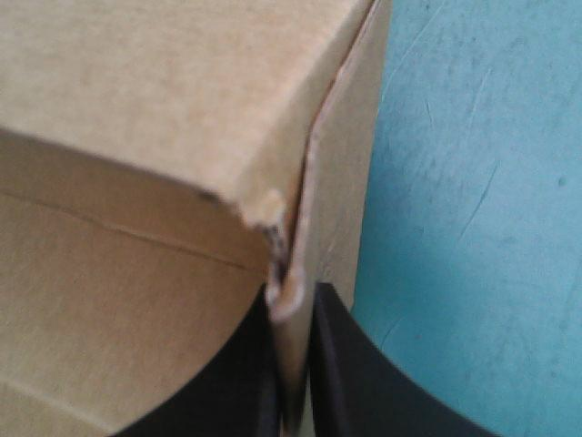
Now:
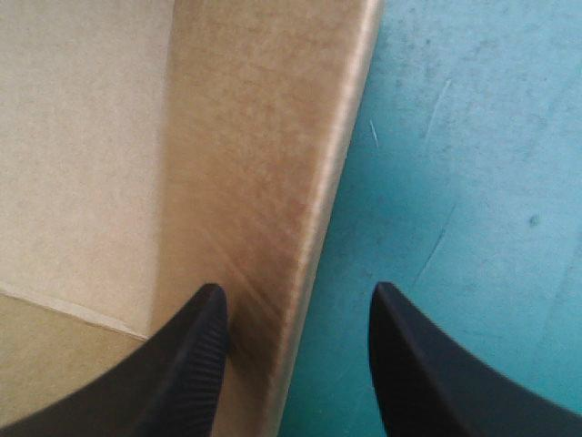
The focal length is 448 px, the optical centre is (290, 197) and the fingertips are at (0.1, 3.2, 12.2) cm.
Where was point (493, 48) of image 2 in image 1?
[524, 44]
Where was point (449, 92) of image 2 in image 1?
[490, 77]
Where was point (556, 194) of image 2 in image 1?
[578, 160]
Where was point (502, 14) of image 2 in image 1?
[530, 18]
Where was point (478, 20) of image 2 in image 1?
[512, 23]
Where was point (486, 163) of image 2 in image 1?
[521, 133]
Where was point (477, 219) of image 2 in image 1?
[514, 180]
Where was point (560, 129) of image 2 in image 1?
[580, 107]
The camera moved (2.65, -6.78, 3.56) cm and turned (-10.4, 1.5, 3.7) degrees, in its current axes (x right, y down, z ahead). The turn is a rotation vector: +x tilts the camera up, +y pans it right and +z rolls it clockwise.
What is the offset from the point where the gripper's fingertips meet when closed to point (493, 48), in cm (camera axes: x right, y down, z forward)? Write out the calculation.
Same point in image 1: (524, 44)
Lens distortion: small
Corrected for the turn = (524, 44) rotated by (10.4, -1.5, -3.7) degrees = (515, -67)
Parallax in y = -67 - 48 = -115 px
Pixels from centre = -67 - 197 = -264 px
Depth = (focal length × move down - pixels from centre × move ahead) / parallax = (448 × (-6.78) - (-264) × 3.56) / (-115) = (-3037.44 - (-939.84)) / (-115) = -2097.6 / (-115) = 18.2 cm
Right of the camera = (x - centre x) × depth / focal length = (493 - 290) × 18.2 / 448 = 8.2 cm
Down from the camera = (y - centre y) × depth / focal length = (48 - 197) × 18.2 / 448 = -6.1 cm
Offset = (right, down, depth) - fingertips = (8.2, -6.1, 18.2) - (0.1, 3.2, 12.2) = (8.1, -9.3, 6.0) cm
If I closed now, would that point be between the fingertips? no
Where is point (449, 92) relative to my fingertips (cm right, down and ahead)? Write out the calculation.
Same point in image 1: (490, 77)
Lens distortion: small
Corrected for the turn = (490, 77) rotated by (10.4, -1.5, -3.7) degrees = (478, -27)
Parallax in y = -27 - 92 = -119 px
Pixels from centre = -27 - 197 = -224 px
Depth = (focal length × move down - pixels from centre × move ahead) / parallax = (448 × (-6.78) - (-224) × 3.56) / (-119) = (-3037.44 - (-797.44)) / (-119) = -2240 / (-119) = 18.8 cm
Right of the camera = (x - centre x) × depth / focal length = (449 - 290) × 18.8 / 448 = 6.7 cm
Down from the camera = (y - centre y) × depth / focal length = (92 - 197) × 18.8 / 448 = -4.4 cm
Offset = (right, down, depth) - fingertips = (6.7, -4.4, 18.8) - (0.1, 3.2, 12.2) = (6.6, -7.6, 6.6) cm
If I closed now, would that point be between the fingertips? no
